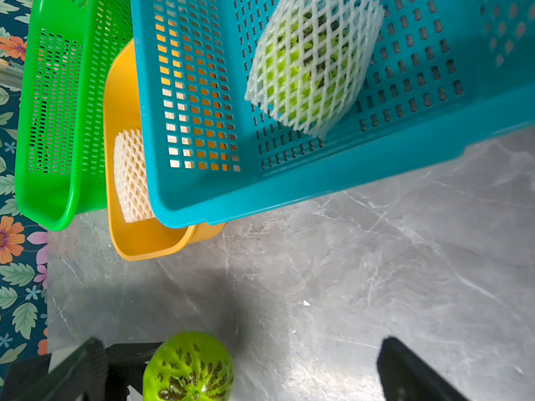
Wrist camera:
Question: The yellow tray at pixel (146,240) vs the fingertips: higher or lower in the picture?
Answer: higher

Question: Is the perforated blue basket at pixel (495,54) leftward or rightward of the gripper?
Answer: right

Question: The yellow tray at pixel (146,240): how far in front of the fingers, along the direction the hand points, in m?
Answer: 0.227 meters

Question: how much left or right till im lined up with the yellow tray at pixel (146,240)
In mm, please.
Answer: 114 millimeters left

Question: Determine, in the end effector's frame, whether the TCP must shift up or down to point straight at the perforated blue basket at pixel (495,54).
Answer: up

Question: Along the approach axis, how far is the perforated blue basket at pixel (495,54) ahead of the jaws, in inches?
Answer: 4.8 inches

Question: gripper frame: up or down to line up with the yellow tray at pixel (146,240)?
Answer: down

